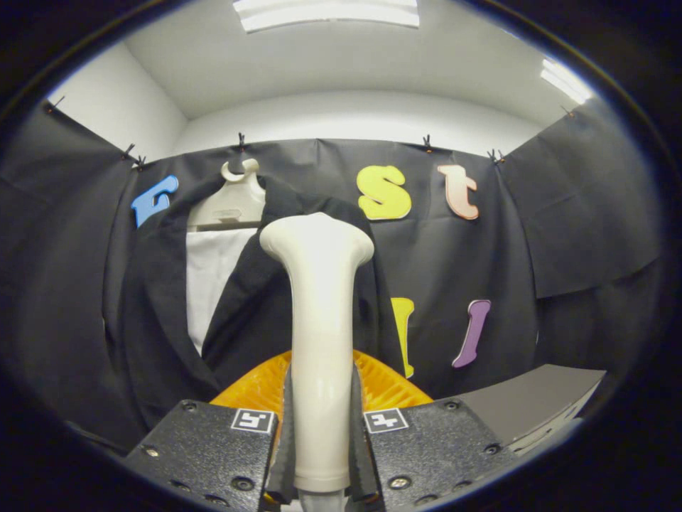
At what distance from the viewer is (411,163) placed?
0.821 m

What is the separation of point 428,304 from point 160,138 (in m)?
2.038

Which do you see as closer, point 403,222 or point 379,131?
point 403,222

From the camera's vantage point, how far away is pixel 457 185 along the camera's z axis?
0.797 meters

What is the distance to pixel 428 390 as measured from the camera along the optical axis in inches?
24.38

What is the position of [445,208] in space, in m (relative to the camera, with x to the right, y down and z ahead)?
(0.387, -0.203, 0.768)

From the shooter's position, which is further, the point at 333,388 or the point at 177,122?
the point at 177,122

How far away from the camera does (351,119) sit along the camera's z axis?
110.4 cm

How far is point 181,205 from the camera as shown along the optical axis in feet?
0.909

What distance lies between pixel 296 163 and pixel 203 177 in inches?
15.13

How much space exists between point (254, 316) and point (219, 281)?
0.075m

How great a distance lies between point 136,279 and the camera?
21.6cm

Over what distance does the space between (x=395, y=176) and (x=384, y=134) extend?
401mm

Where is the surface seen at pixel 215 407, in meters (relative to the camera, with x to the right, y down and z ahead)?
(-0.046, 0.066, 0.057)

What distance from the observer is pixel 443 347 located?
0.661 meters

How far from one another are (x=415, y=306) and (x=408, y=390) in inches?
24.50

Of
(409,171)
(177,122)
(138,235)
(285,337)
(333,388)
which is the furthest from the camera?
(177,122)

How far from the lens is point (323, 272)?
0.136 metres

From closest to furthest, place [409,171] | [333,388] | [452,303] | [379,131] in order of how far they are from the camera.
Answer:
[333,388] < [452,303] < [409,171] < [379,131]

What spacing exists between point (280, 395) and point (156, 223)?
12.80 inches

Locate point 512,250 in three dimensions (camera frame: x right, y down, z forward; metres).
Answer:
(0.722, -0.029, 0.754)

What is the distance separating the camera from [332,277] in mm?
135
